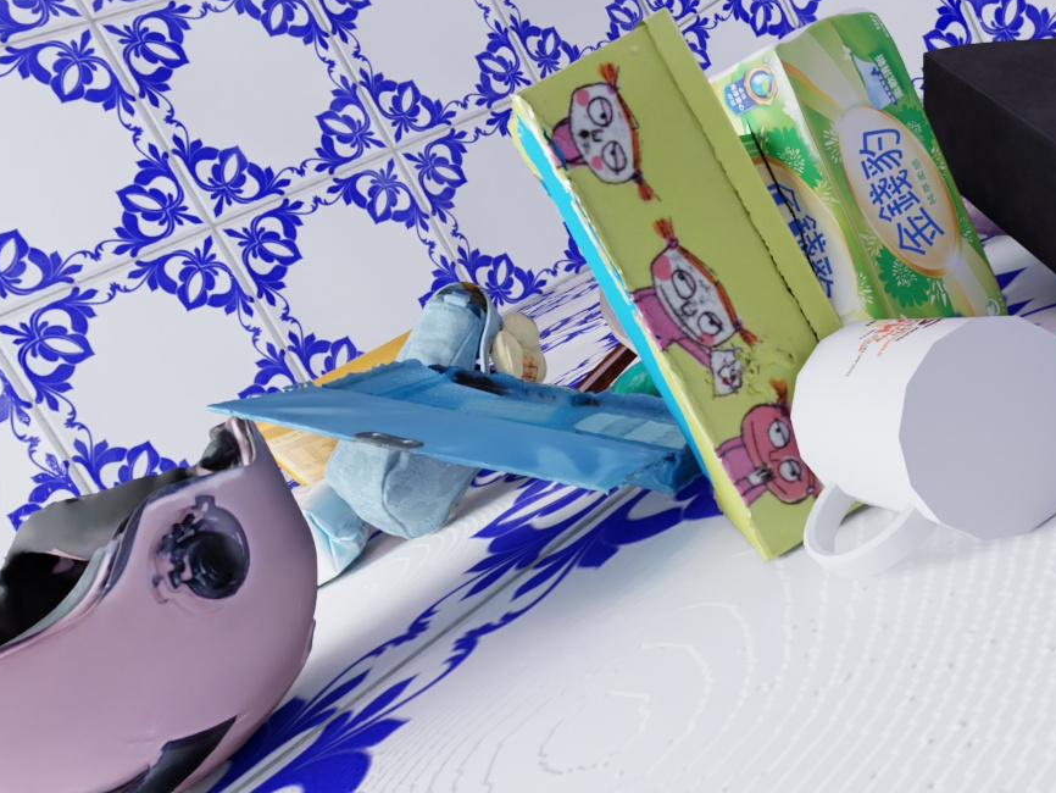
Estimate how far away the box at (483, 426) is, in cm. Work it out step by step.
Edge pixels: (216, 404), (696, 477)
Real span ~ 26.3 cm
Span in pixels = sqrt((696 - 216)**2 + (477 - 404)**2) = 486 px
Focal length ~ 1120 px
Depth = focal length * real span / span in pixels = 1120 * 26.3 / 486 = 60.6 cm
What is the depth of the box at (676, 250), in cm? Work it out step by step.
Edge pixels: (540, 79), (798, 546)
Real span ~ 23.8 cm
Span in pixels = sqrt((798 - 540)**2 + (546 - 79)**2) = 534 px
Depth = focal length * real span / span in pixels = 1120 * 23.8 / 534 = 49.9 cm
